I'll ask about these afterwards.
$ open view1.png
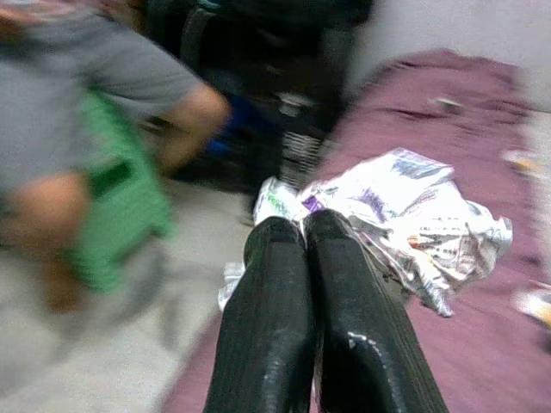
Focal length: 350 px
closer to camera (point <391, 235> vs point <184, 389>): point <391, 235>
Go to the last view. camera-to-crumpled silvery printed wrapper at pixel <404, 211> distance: 11.4 cm
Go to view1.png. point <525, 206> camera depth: 67.4 cm
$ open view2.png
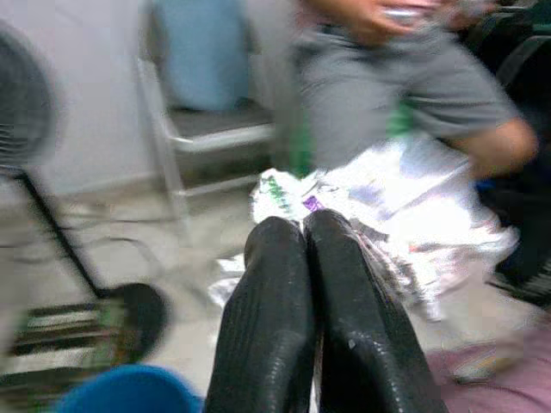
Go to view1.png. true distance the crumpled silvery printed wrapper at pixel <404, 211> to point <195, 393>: 34.4 cm
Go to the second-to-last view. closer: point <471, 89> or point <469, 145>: point <469, 145>
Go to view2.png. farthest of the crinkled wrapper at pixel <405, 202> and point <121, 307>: point <121, 307>
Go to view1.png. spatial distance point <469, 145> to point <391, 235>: 88.2 cm
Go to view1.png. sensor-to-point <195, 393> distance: 36.7 cm
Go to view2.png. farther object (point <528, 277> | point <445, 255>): point <528, 277>
